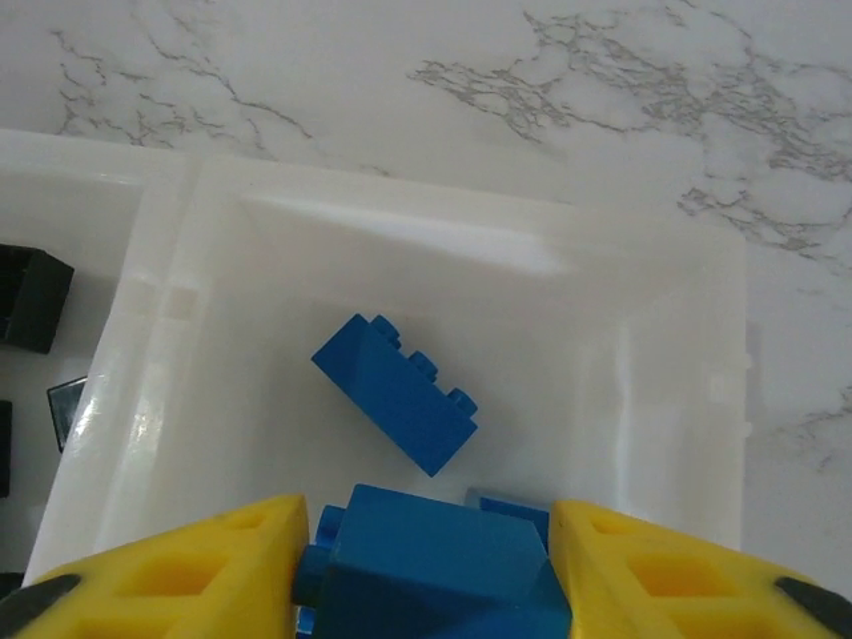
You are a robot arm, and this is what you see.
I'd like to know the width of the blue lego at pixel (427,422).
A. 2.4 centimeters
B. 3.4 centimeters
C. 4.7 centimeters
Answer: A. 2.4 centimeters
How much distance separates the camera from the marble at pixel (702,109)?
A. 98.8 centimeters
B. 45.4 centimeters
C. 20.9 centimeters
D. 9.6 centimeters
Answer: C. 20.9 centimeters
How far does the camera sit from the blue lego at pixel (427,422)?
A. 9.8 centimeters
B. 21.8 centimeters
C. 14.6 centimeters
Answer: C. 14.6 centimeters
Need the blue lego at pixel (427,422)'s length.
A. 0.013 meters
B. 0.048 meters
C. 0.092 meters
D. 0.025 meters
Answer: B. 0.048 meters
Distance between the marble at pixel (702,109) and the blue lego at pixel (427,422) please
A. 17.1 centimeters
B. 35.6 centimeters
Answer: A. 17.1 centimeters
